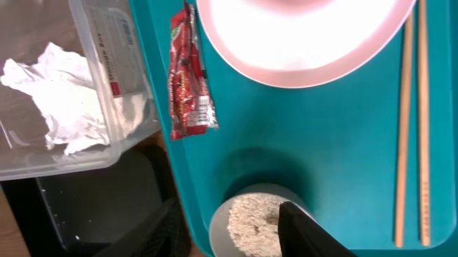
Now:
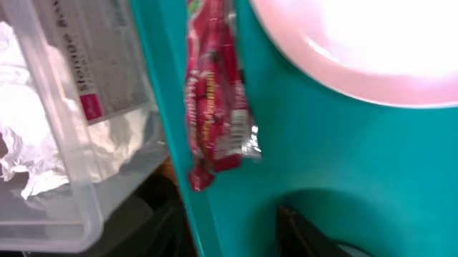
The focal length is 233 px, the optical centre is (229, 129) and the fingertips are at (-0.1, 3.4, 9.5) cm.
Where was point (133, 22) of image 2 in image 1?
[137, 42]
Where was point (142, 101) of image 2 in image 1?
[142, 90]
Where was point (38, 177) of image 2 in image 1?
[75, 141]
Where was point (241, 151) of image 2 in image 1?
[206, 123]
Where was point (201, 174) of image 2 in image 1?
[177, 131]
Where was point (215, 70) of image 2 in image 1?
[185, 70]
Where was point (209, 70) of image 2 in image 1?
[181, 70]
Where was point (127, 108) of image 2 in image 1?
[134, 93]
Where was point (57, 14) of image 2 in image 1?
[99, 40]
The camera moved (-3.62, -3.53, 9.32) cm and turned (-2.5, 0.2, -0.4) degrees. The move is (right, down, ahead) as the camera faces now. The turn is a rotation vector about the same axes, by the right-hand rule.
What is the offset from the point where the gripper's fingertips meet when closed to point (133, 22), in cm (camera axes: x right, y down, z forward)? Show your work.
In image 1: (137, 42)
Lens distortion: small
Corrected for the turn = (137, 42) rotated by (2.5, -0.2, 0.4) degrees = (135, 29)
Shift in y = 29 − 22 = 7 px, too small to triangulate
Estimated depth ≈ 15.7 cm
Right of the camera = (x − centre x) × depth ÷ focal length = (133 − 229) × 15.7 ÷ 233 = -6.5 cm
Down from the camera = (y − centre y) × depth ÷ focal length = (22 − 129) × 15.7 ÷ 233 = -7.2 cm
Offset = (right, down, depth) − fingertips = (-6.5, -7.2, 15.7) − (-0.1, 3.4, 9.5) = (-6.4, -10.6, 6.2) cm
Between the fingers? no
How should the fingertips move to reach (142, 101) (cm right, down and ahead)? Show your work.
In image 1: (142, 90)
Lens distortion: small
Corrected for the turn = (142, 90) rotated by (2.5, -0.2, 0.4) degrees = (141, 79)
Shift in y = 79 − 101 = -22 px
Pixels from centre = 79 − 129 = -50 px
Depth = (focal length × move down − pixels from centre × move ahead) ÷ shift = (233 × (-3.53) − (-50) × 9.32) ÷ (-22) = (-822.49 − (-466)) ÷ (-22) = -356.49 ÷ (-22) = 16.2 cm
Right of the camera = (x − centre x) × depth ÷ focal length = (142 − 229) × 16.2 ÷ 233 = -6.0 cm
Down from the camera = (y − centre y) × depth ÷ focal length = (101 − 129) × 16.2 ÷ 233 = -1.9 cm
Offset = (right, down, depth) − fingertips = (-6.0, -1.9, 16.2) − (-0.1, 3.4, 9.5) = (-5.9, -5.3, 6.7) cm
Between the fingers? no
